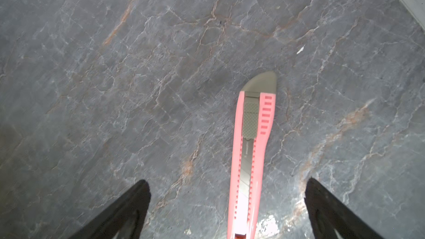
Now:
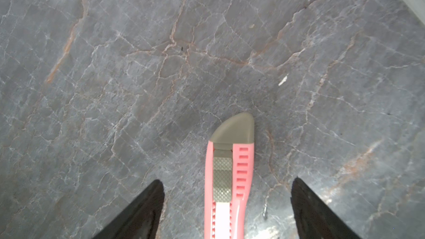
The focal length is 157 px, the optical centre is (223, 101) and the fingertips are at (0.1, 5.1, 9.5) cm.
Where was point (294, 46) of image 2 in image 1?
[310, 24]
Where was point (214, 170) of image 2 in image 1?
[244, 112]
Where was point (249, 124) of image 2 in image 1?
[273, 79]
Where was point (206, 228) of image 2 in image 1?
[234, 159]
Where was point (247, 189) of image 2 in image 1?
[269, 129]
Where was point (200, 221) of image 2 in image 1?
[226, 159]
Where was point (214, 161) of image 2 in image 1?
[244, 105]
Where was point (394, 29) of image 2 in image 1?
[388, 15]
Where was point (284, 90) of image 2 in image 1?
[301, 57]
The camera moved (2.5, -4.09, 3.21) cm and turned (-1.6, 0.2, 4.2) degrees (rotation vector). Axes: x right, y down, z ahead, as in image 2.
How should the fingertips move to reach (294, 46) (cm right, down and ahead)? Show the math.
Same point in image 1: (310, 24)
Lens distortion: small, but non-square pixels can throw off triangulation
Depth: about 11.6 cm
Right of the camera: about 5.2 cm
Down from the camera: about -3.8 cm
Offset = (right, down, depth) - fingertips = (5.2, -3.8, 11.6) - (0.1, 5.1, 9.5) = (5.1, -8.9, 2.1) cm
Is that point where the fingertips would close? no
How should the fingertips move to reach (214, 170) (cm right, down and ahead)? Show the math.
Same point in image 1: (244, 112)
Lens distortion: small
With the camera's turn undone = (244, 112) rotated by (1.6, -0.2, -4.2) degrees = (244, 106)
Shift in y = 106 - 170 = -64 px
Pixels from centre = 106 - 101 = 5 px
Depth = (focal length * move down - pixels from centre * move ahead) / shift = (157 * (-4.09) - 5 * 3.21) / (-64) = (-642.13 - 16.05) / (-64) = -658.18 / (-64) = 10.3 cm
Right of the camera: about -0.6 cm
Down from the camera: about 4.3 cm
Offset = (right, down, depth) - fingertips = (-0.6, 4.3, 10.3) - (0.1, 5.1, 9.5) = (-0.7, -0.8, 0.8) cm
Is that point where the fingertips would close? maybe
